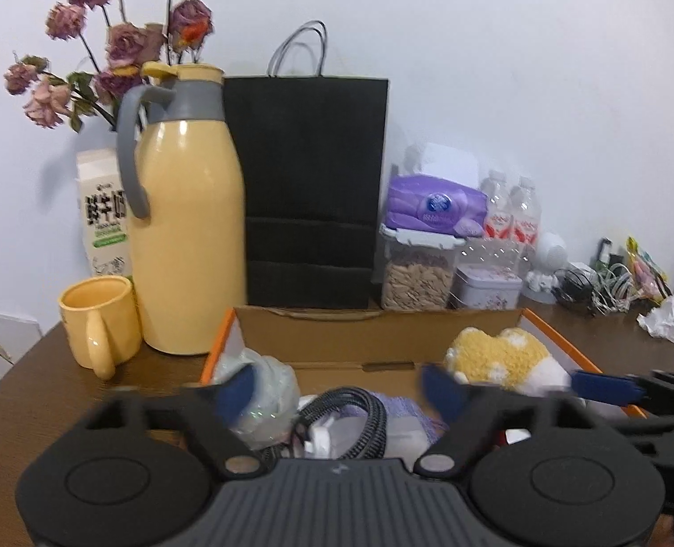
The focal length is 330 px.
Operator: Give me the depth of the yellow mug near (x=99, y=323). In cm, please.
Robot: 25.7 cm
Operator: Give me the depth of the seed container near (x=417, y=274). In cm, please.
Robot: 45.2 cm
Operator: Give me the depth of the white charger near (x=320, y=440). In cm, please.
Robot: 17.6 cm
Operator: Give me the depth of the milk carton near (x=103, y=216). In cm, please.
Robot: 35.9 cm
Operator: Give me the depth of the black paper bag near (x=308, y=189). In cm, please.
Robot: 43.2 cm
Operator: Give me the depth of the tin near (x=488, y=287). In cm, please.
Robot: 46.4 cm
